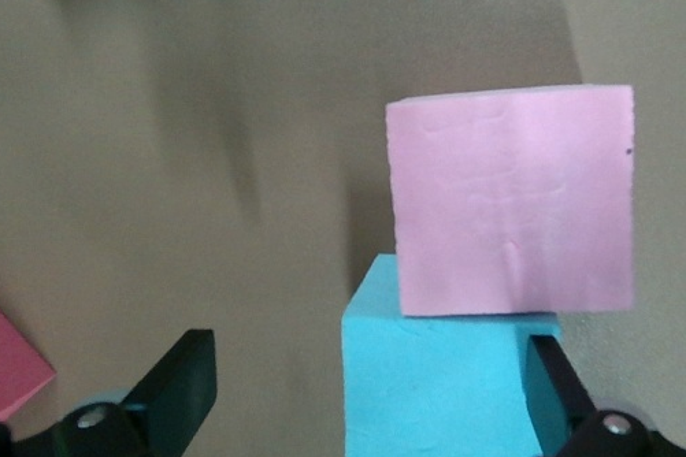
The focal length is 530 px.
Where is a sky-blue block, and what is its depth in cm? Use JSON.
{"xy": [433, 385], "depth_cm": 14.9}
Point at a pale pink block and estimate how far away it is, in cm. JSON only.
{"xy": [512, 179], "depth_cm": 13.8}
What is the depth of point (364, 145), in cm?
20.3
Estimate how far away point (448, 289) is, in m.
0.144
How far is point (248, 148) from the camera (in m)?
0.209
